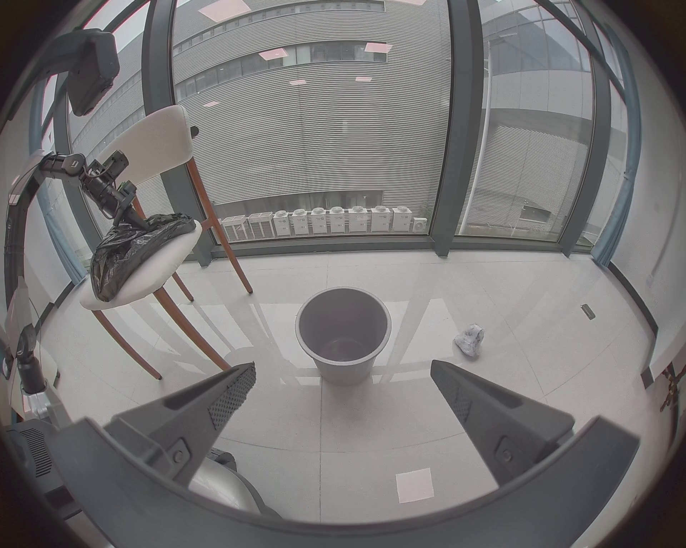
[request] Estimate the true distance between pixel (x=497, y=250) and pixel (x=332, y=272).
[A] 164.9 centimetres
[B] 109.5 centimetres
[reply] B
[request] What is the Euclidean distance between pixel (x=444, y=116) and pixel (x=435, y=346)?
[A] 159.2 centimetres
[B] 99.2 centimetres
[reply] B
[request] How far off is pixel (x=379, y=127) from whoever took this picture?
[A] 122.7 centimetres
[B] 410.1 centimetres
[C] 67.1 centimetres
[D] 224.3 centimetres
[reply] C
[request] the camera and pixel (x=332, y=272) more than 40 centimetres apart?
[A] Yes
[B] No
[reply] A
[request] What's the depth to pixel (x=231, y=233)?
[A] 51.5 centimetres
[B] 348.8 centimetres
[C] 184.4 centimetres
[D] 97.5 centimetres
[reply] D
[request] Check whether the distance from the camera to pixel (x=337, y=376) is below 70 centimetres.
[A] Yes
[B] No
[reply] A
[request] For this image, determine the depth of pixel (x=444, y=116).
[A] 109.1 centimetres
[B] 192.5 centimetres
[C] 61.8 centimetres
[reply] C
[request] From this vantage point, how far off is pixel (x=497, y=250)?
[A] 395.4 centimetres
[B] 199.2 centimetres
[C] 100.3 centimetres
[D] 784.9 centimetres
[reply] C
